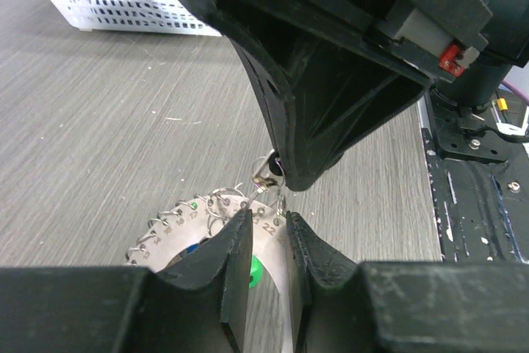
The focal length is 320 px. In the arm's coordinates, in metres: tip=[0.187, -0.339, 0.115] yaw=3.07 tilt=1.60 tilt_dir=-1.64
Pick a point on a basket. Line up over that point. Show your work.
Basket: at (110, 15)
Going straight down, the gripper lands at: (268, 216)
Error right in the image ≈ -0.212 m
Error up in the image ≈ 0.349 m
Image right, in the arm's axes = (cos(yaw), sin(yaw)) = (cos(3.07), sin(3.07)) = (-0.997, 0.072)
Image up, in the arm's axes = (-sin(yaw), cos(yaw)) = (-0.072, -0.997)
Move = error right × image right + error up × image up = -0.212 × (-0.997, 0.072) + 0.349 × (-0.072, -0.997) = (0.186, -0.363) m
New position = tip + move = (0.187, -0.339) + (0.186, -0.363) = (0.373, -0.702) m
Length of the move = √(0.186² + (-0.363)²) = 0.408 m
Lined up already (within 0.02 m)? 0.408 ≥ 0.02, so no
